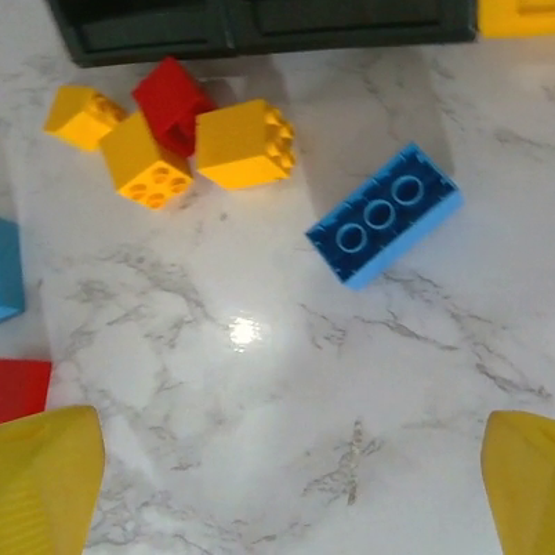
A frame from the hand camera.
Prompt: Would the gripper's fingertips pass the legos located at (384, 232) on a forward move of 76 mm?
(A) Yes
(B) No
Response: (B)

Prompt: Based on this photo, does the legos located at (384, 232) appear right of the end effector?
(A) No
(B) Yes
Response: (B)

